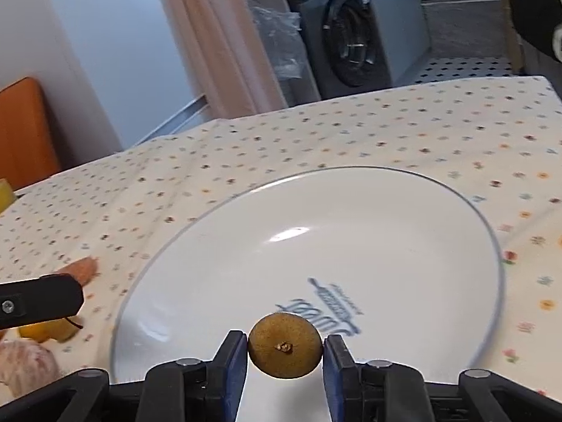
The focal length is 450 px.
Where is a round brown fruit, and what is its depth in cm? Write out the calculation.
Location: (286, 345)
Edges: (285, 313), (285, 379)
Size in pixels = 379 - 313 = 66 px
Physical size ≈ 2.1 cm
Distance from the camera = focal length × physical size / size in pixels = 450 × 2.1 / 66 = 14.3 cm
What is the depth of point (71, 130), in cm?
112.1
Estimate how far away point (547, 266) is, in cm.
21.9
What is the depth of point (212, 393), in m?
0.097
